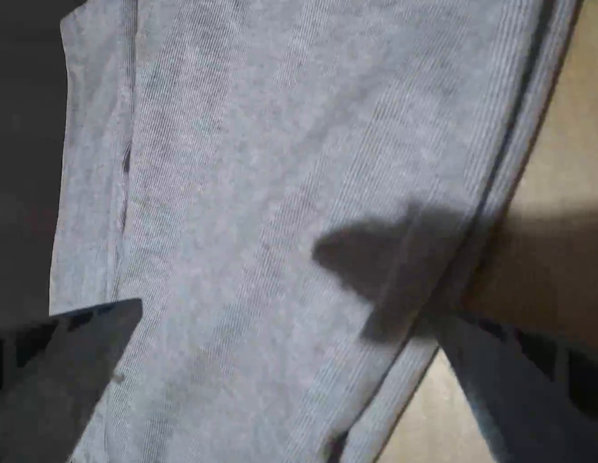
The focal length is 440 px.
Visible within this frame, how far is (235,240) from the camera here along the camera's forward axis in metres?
0.201

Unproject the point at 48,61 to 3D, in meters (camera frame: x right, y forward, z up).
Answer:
(-0.545, 0.870, 0.363)

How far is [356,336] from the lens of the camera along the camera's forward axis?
0.142 m

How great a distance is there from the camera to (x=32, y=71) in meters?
0.858

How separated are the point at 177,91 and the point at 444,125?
15.3 cm

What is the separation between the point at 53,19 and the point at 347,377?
1.017 metres

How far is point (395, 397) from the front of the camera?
139 mm

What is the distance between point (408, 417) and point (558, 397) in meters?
0.081

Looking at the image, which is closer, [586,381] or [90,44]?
[586,381]

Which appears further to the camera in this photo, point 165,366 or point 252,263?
point 165,366

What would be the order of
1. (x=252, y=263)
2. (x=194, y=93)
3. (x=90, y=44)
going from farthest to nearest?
(x=90, y=44) > (x=194, y=93) > (x=252, y=263)

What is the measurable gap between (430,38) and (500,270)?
0.070 meters

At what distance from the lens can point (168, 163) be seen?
0.766 ft

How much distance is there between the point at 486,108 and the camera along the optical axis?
0.361 ft

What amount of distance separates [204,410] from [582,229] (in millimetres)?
190

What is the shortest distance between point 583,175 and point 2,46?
104.6 centimetres

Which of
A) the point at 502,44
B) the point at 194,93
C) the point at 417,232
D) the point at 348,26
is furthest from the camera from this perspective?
the point at 194,93

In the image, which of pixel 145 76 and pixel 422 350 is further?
pixel 145 76

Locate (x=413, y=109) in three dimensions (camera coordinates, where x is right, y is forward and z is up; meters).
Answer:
(0.035, 0.129, 0.036)

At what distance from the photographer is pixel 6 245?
94.4 cm

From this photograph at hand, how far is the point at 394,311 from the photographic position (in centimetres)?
13.2

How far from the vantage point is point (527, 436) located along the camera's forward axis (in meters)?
0.074

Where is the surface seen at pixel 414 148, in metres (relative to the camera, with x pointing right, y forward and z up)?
(0.034, 0.129, 0.024)
